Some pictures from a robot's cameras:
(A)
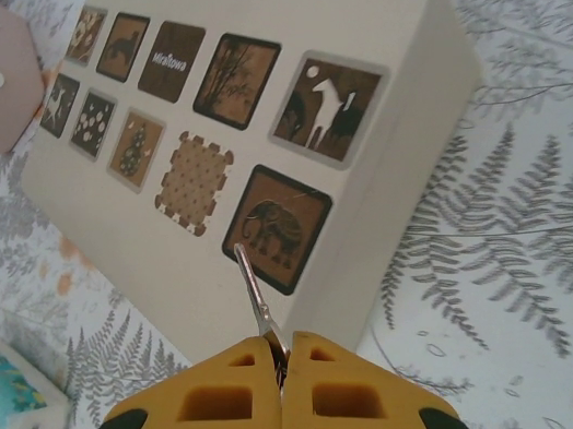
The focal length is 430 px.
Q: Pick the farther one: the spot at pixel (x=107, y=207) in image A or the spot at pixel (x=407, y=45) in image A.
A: The spot at pixel (x=107, y=207) in image A.
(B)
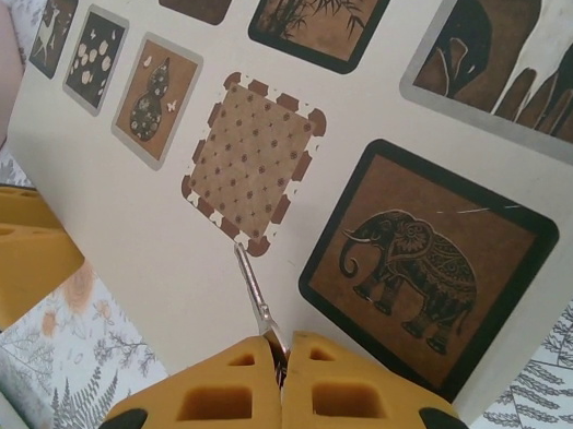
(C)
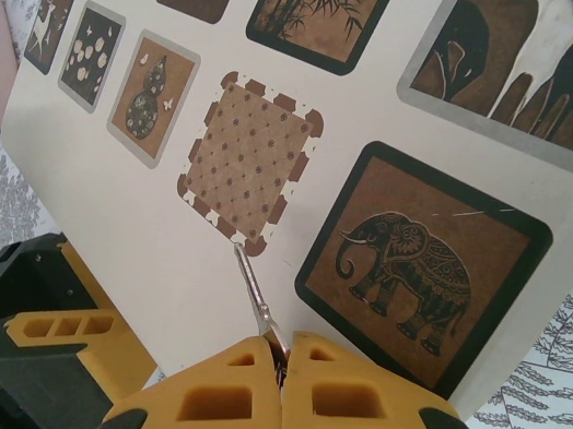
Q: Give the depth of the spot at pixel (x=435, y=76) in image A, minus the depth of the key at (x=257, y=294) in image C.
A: 69 millimetres.
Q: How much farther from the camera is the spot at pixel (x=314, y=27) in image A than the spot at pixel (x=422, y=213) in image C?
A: 82 millimetres.
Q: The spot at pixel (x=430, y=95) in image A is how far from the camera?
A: Around 173 millimetres.
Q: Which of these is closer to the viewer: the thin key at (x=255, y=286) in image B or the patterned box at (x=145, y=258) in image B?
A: The thin key.
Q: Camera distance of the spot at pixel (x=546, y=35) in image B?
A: Around 71 millimetres.
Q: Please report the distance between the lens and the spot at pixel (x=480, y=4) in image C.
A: Around 79 millimetres.
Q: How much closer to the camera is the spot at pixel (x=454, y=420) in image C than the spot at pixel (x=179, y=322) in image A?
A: 121 millimetres.
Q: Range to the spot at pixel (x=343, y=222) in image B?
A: Around 91 millimetres.
